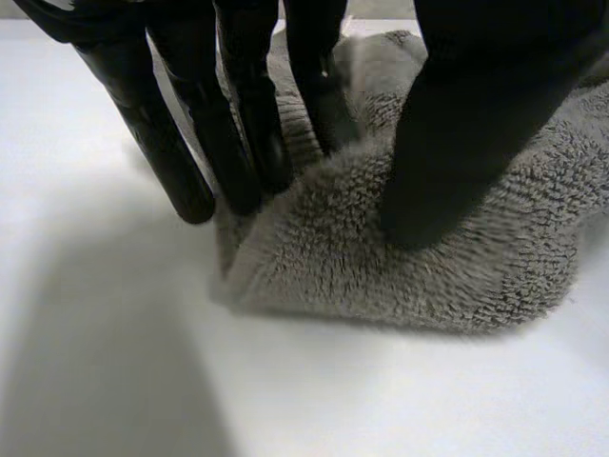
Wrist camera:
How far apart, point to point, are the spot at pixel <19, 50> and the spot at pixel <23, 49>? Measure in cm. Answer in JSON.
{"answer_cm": 0.5}
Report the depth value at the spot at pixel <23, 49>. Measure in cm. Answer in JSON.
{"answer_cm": 36.1}
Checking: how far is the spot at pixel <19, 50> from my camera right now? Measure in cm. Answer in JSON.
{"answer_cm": 35.7}
